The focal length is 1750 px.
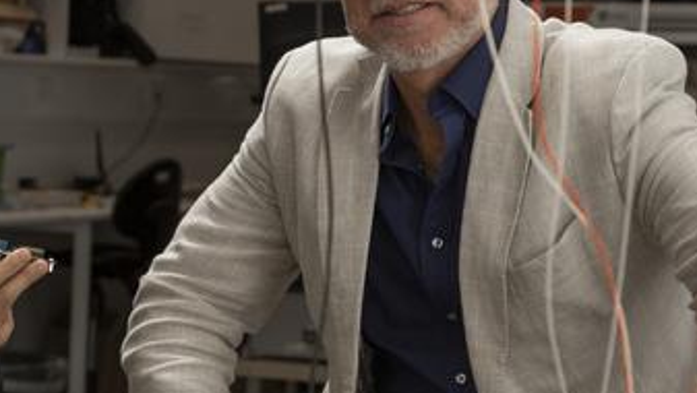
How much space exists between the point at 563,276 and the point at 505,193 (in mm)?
99

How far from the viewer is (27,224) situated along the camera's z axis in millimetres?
5036

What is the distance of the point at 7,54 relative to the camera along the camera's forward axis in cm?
544

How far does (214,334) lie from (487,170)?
0.34 metres

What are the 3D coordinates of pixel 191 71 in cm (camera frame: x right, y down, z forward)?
(-61, -49, 678)

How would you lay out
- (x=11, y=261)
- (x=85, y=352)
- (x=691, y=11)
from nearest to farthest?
1. (x=11, y=261)
2. (x=691, y=11)
3. (x=85, y=352)

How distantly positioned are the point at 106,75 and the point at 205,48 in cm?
39

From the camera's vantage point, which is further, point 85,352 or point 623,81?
point 85,352

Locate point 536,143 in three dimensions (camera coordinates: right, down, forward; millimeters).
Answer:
(189, -53, 1791)

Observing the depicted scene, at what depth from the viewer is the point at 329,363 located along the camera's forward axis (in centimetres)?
182

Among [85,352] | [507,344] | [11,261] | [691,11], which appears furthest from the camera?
[85,352]

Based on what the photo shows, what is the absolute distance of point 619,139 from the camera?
173 cm

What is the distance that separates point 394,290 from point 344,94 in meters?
0.23

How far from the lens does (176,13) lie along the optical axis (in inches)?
248

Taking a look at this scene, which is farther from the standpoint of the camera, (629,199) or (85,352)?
(85,352)

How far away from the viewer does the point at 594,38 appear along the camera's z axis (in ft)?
6.00

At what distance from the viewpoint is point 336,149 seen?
73.2 inches

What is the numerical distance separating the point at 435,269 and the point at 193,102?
5.09 m

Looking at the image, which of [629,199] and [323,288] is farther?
[323,288]

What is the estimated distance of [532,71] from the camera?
5.95 feet

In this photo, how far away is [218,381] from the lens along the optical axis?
1830 millimetres

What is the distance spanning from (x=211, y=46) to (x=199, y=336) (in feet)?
15.5

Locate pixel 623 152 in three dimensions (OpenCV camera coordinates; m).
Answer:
(0.27, -0.04, 1.73)
